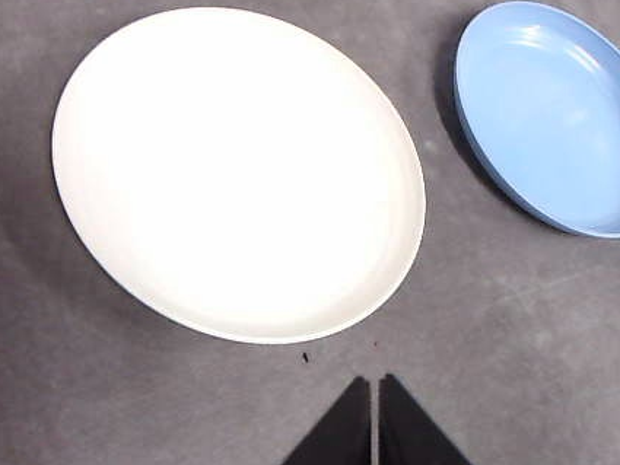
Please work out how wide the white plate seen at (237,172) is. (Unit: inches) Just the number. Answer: 7.9
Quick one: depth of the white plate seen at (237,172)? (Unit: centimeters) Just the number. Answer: 37.1
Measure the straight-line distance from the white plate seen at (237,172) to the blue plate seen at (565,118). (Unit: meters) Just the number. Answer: 0.275
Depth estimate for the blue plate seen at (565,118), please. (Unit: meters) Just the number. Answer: 0.518
